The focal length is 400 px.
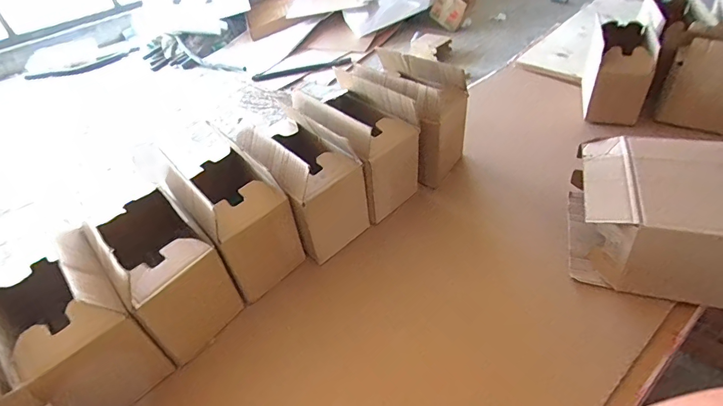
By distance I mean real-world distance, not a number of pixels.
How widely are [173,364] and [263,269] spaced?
19.4cm

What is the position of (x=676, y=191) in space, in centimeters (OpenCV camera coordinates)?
(49.8, -1.9, 63.8)

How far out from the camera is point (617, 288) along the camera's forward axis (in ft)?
2.088

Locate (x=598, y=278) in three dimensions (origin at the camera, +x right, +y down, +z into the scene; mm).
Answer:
(382, 122, 650)

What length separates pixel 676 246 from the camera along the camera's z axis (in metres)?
0.562

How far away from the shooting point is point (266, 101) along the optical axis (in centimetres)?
263.3

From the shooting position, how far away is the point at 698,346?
1.212 meters

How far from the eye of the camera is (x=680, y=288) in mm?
596

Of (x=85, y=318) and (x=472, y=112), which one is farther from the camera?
(x=472, y=112)

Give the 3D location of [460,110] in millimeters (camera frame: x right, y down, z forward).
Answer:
(208, -195, 851)

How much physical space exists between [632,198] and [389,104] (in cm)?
43.2

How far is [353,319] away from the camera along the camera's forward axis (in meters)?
0.767

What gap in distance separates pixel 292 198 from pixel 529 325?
1.572 ft

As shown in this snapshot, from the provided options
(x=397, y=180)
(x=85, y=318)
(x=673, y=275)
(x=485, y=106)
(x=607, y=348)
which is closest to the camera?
(x=85, y=318)

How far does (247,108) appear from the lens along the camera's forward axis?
2.648 meters

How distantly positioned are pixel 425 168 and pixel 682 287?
459 mm

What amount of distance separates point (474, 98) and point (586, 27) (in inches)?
15.74

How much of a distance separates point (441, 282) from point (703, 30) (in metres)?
0.831

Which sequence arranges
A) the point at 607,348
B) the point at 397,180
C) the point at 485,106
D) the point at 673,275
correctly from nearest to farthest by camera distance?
the point at 673,275 → the point at 607,348 → the point at 397,180 → the point at 485,106

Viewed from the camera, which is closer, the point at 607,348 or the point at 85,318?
the point at 85,318

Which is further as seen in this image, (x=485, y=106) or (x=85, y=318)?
(x=485, y=106)

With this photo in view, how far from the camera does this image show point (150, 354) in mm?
572

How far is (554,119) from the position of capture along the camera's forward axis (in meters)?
1.258
